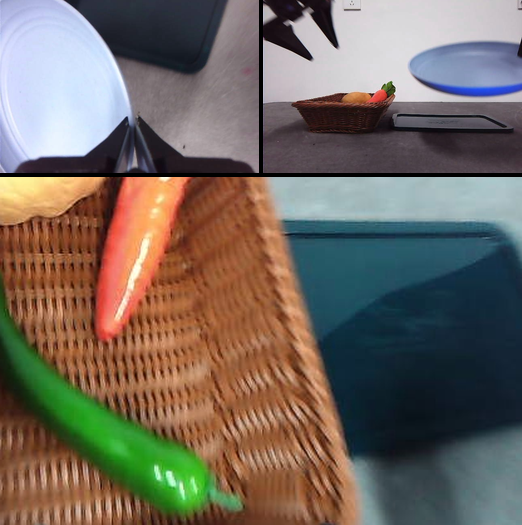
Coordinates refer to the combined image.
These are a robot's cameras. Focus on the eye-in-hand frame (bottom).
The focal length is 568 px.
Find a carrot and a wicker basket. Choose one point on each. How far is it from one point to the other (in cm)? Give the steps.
Carrot: at (146, 222), depth ~ 29.7 cm
Wicker basket: at (287, 397), depth ~ 29.2 cm
Gap across the image ~ 11.7 cm
Depth gap = 29.7 - 29.2 = 0.5 cm
Distance = sqrt(gap across the image**2 + depth gap**2) = sqrt(11.7**2 + 0.5**2) = 11.7 cm
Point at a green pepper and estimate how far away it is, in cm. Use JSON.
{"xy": [93, 431], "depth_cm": 26.3}
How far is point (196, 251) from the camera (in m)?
0.34
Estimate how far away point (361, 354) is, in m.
0.38
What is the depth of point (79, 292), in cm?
31.4
